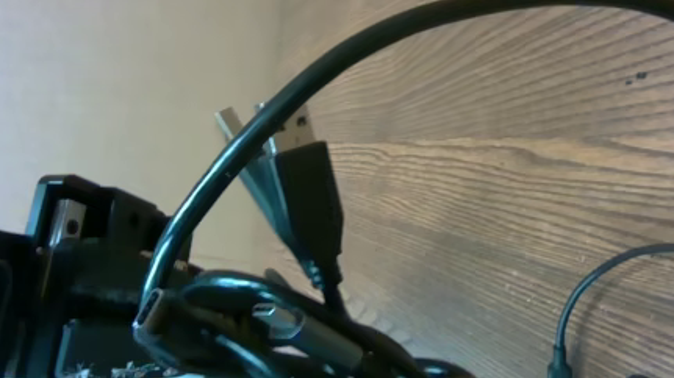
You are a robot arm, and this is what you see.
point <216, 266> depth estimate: 96.4 cm
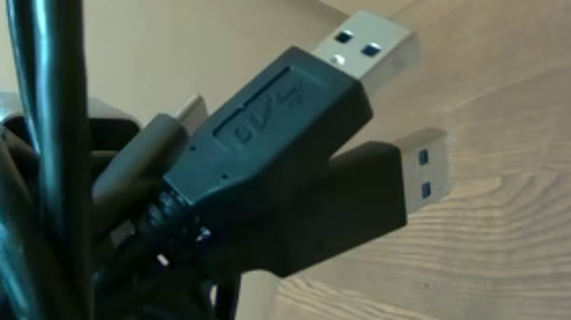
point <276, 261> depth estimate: 13.0 cm
